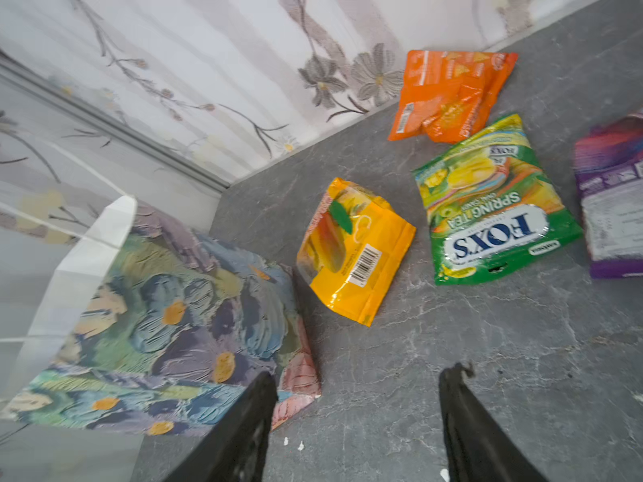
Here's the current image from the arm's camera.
which is nearer, pixel x=490, y=100 or pixel x=558, y=467 -> pixel x=558, y=467
Range to pixel x=283, y=133 (m)? -> 0.646
What's the depth of pixel x=519, y=232 in this frame (m)? -> 0.239
How far off is pixel x=42, y=285 from whoever took this picture (m)? -> 0.615
